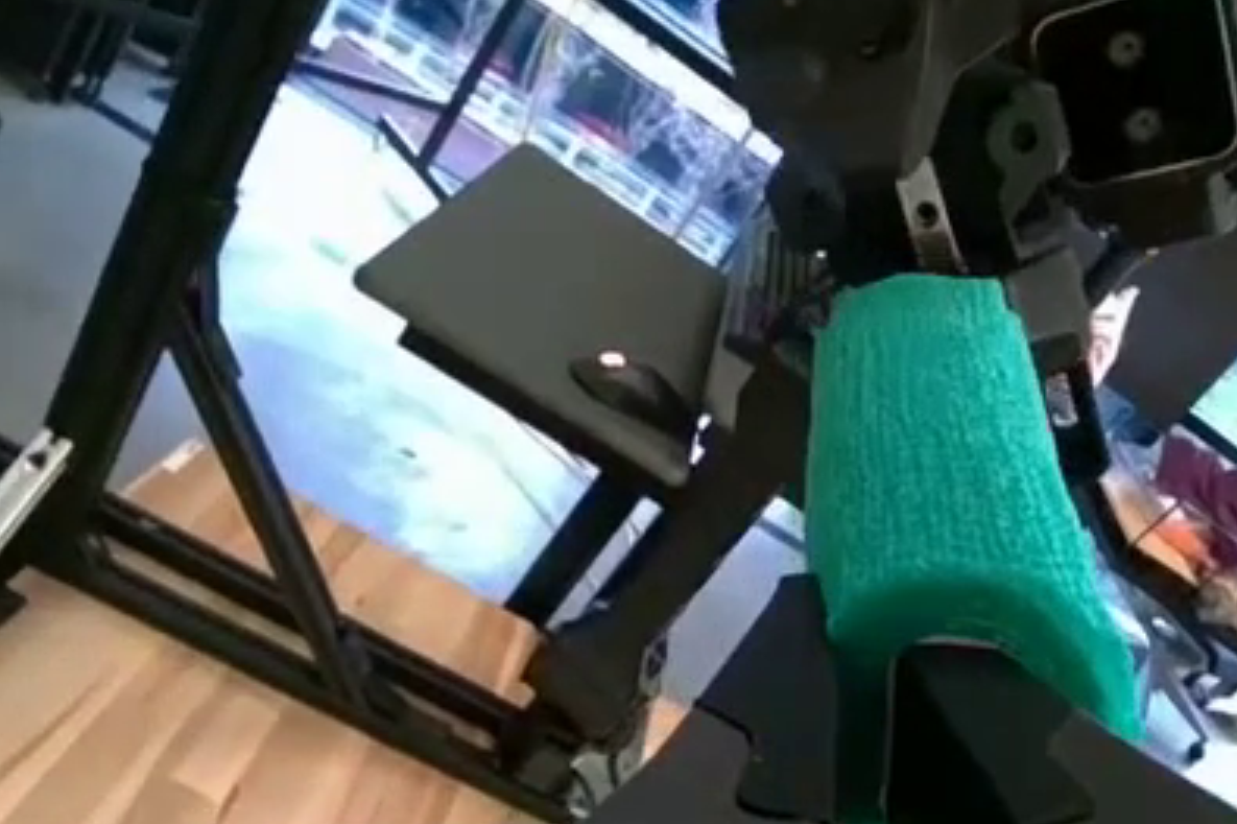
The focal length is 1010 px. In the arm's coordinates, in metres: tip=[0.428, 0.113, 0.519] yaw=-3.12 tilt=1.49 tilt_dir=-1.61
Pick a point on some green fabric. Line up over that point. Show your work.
Green fabric: pixel (950, 556)
Spot straight below the gripper: (862, 620)
Offset right in the image: about -0.003 m
Offset up in the image: about -0.011 m (measured parallel to the ground, though from here the point appears above the landing spot)
Image right, in the arm's axes = (cos(yaw), sin(yaw)) = (cos(-3.12), sin(-3.12)) = (-1.000, -0.022)
Image up, in the arm's axes = (-sin(yaw), cos(yaw)) = (0.022, -1.000)
Move = offset right * image right + offset up * image up = -0.003 * (-1.000, -0.022) + (-0.011) * (0.022, -1.000) = (0.003, 0.011) m
Goal = tip + move = (0.428, 0.113) + (0.003, 0.011) = (0.431, 0.124) m
Length of the move = sqrt(0.003^2 + 0.011^2) = 0.011 m
Already lined up (within 0.02 m)? 0.011 < 0.02, so yes
